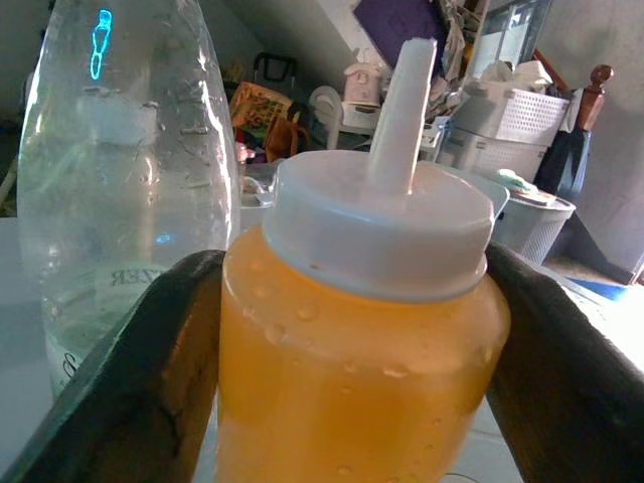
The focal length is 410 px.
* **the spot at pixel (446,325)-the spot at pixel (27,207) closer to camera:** the spot at pixel (446,325)
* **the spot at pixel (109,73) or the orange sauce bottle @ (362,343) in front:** the orange sauce bottle @ (362,343)
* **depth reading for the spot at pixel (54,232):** 4 in
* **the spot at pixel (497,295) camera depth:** 3 in
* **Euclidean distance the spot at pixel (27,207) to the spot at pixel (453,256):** 4 in
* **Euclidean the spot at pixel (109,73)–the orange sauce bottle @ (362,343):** 3 in
